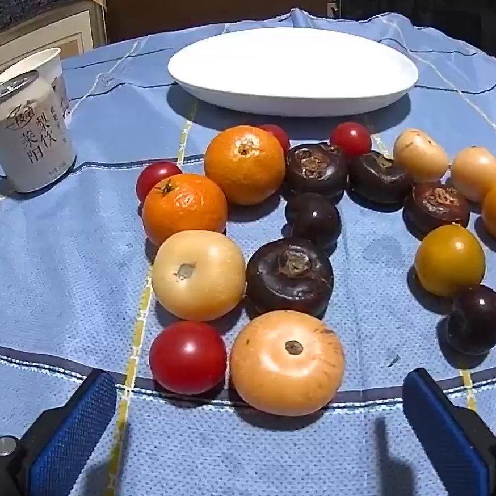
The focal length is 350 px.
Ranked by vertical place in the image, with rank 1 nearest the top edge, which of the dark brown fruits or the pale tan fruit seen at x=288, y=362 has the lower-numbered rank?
the dark brown fruits
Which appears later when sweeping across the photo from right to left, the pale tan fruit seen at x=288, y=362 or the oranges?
the oranges
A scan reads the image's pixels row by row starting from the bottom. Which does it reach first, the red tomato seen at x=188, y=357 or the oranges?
the red tomato
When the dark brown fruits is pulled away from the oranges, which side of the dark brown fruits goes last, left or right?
left
